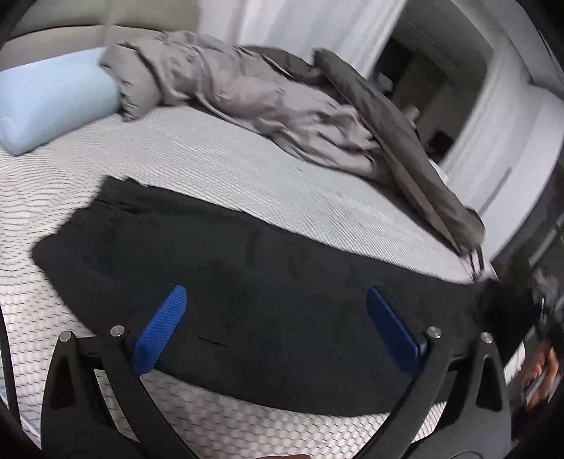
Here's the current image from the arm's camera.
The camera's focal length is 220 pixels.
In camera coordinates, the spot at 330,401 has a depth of 17cm.
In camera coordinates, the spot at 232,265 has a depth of 26cm.
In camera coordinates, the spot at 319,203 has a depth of 52cm.
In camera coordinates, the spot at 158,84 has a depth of 50cm.
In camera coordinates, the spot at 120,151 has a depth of 36cm.
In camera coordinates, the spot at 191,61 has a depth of 56cm.
